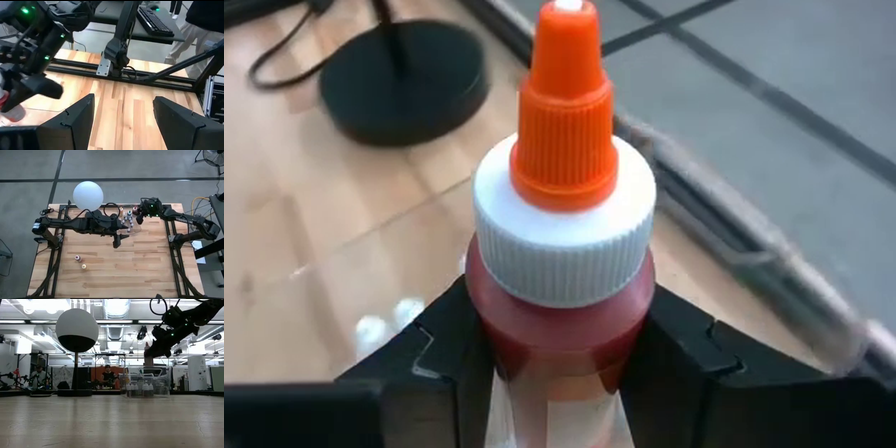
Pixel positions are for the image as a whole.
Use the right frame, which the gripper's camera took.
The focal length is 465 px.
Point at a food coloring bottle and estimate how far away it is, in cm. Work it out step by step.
Position in the image: (558, 197)
Endpoints: (477, 231), (650, 233)
Apparent size = √((650 − 477)² + (233 − 231)²) = 173 px
Physical size ≈ 2.5 cm
Distance from the camera = focal length × physical size / apparent size = 465 × 2.5 / 173 = 6.7 cm
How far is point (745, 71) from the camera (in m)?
1.68
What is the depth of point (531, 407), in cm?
8.9
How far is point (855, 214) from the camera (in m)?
1.29
